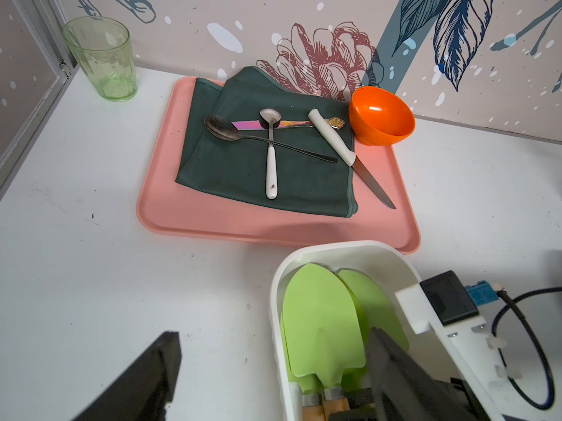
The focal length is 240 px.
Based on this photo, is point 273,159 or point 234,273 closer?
point 234,273

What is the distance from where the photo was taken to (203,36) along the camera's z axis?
0.392 meters

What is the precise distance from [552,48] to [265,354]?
0.750 m

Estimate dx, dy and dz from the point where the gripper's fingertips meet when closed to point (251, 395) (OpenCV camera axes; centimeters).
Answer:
(-2.5, 11.4, 12.9)

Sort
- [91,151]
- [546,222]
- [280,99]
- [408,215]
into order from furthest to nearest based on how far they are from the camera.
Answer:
1. [546,222]
2. [280,99]
3. [408,215]
4. [91,151]

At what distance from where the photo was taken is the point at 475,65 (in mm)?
496

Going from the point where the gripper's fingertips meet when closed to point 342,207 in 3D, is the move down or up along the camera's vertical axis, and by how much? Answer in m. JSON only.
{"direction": "up", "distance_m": 0.052}

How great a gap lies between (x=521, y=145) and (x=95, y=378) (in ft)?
2.808

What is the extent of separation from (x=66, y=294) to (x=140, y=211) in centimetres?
10.0

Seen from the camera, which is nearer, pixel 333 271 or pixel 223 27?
pixel 333 271

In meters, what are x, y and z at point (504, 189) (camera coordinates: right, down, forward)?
(0.436, -0.039, 0.474)

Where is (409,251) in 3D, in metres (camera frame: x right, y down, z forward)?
(0.179, 0.053, 0.337)

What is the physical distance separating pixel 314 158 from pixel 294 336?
0.254m

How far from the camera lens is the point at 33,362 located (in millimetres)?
198

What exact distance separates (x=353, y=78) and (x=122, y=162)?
45.0cm

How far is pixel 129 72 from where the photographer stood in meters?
0.325

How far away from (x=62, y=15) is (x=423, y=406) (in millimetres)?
571

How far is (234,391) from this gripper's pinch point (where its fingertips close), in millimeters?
173

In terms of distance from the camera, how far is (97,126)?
0.320 m

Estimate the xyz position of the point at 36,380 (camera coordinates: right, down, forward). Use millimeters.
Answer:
(-206, 134, 194)

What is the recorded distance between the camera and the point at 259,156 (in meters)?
0.350

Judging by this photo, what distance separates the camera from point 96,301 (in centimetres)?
22.9

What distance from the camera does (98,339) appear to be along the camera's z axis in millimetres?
216

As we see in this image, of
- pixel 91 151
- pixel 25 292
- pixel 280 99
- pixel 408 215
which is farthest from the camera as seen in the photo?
pixel 280 99

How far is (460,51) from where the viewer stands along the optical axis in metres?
0.471

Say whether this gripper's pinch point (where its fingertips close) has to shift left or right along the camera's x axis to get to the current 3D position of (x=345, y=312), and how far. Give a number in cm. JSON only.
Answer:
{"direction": "right", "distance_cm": 5.9}
